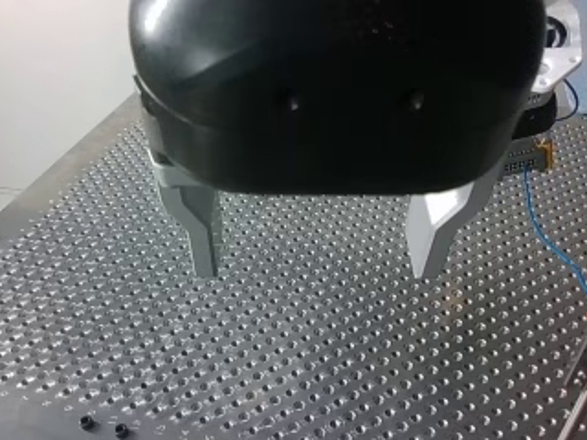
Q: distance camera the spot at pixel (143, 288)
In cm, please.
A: 55.3 cm.
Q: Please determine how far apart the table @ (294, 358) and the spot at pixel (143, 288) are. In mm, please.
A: 175 mm.
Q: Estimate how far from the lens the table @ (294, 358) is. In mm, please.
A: 480 mm.
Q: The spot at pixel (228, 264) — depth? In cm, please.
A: 58.2 cm.
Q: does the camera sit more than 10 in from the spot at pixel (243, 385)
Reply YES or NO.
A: YES.
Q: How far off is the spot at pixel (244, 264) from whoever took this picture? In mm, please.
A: 582 mm.
